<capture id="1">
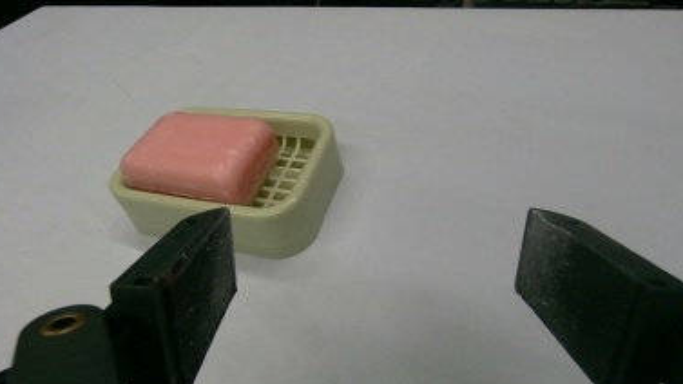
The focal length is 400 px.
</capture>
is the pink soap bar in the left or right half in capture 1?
left
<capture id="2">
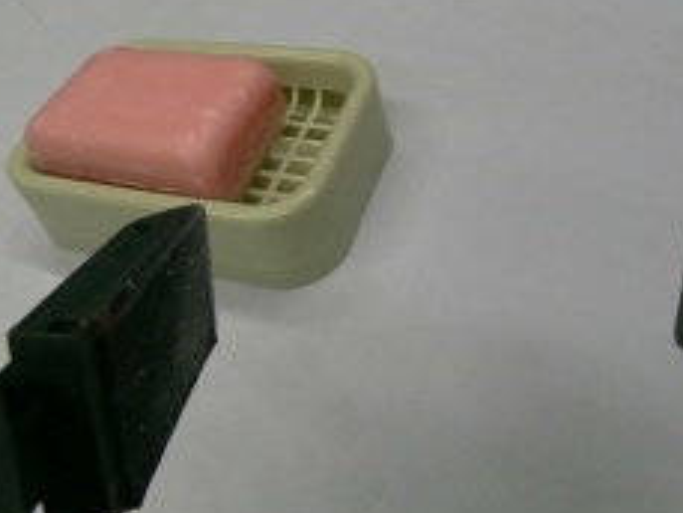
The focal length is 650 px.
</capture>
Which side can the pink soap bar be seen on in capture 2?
left
